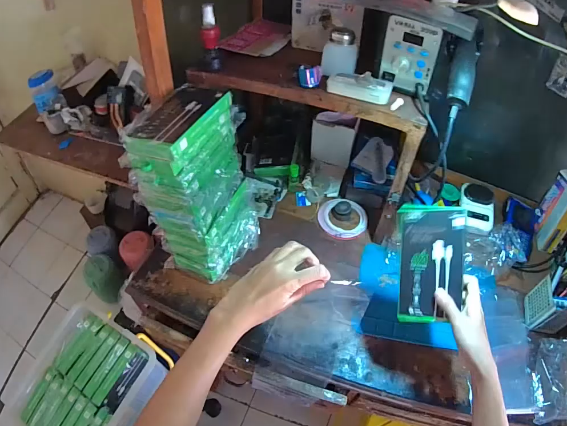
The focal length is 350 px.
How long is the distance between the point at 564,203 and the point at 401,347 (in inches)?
19.06

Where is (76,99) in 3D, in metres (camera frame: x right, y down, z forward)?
(-0.610, -0.337, 0.862)

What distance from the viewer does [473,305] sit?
39.4cm

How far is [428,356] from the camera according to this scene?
21.45 inches

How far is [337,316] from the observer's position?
1.940ft

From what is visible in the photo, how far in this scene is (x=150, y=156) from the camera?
46.7cm

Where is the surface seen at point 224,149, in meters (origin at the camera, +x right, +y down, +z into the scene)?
(-0.098, -0.106, 0.574)

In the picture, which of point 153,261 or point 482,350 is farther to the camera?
point 153,261

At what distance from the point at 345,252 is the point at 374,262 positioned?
0.079 m

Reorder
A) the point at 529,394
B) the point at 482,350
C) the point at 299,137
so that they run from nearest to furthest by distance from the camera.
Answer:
the point at 482,350 → the point at 529,394 → the point at 299,137

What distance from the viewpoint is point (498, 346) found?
53.3cm

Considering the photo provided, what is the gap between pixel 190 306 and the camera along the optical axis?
0.610 meters

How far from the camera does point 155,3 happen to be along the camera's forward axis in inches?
16.50

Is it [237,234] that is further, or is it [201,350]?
[237,234]

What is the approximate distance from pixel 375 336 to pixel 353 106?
388 millimetres

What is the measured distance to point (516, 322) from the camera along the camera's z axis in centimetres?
56.9

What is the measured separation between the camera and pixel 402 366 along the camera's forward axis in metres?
0.541

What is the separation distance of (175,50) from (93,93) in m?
0.493

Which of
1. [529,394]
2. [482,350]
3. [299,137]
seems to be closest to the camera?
[482,350]

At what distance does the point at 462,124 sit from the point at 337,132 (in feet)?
1.255

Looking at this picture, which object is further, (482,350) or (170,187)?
(170,187)

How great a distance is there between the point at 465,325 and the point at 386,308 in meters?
0.220

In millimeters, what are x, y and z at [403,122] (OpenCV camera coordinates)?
(174, -133, 481)
